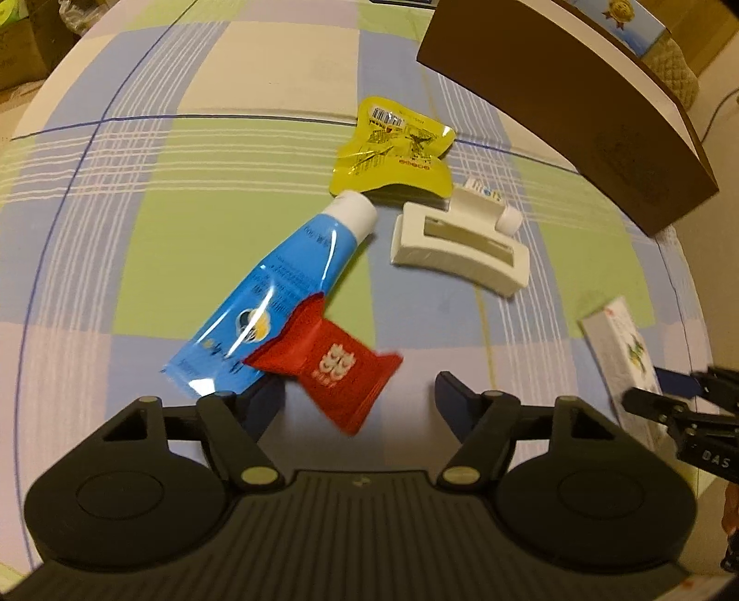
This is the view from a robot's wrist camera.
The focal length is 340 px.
I need the actual distance from the long brown box seen at (x=568, y=107) to the red sachet seen at (x=333, y=365), not the on-screen one.
They're about 315 millimeters apart.

between the long brown box seen at (x=568, y=107) and the blue tube seen at (x=282, y=287) which is further from camera
That would be the long brown box.

Depth difference? the spot at (x=289, y=19) vs. the spot at (x=325, y=536).
Just about 246 millimeters.

Estimate depth: the yellow packet seen at (x=393, y=153).
It's roughly 220 millimeters from the lens.

Does the checked tablecloth seen at (x=194, y=153) appear deeper in the image than the red sachet seen at (x=333, y=365)?
yes

What's the as-the-crow-flies distance from the yellow packet seen at (x=393, y=153) to the checked tablecloth seen at (x=194, y=153)?
Just about 139 millimeters.

Is the distance from the camera to the white hair clip seen at (x=457, y=250) smaller than the distance from the camera to the spot at (x=110, y=522)?
no

Need depth of the spot at (x=568, y=131) from the camera.
Roughly 273 millimeters.

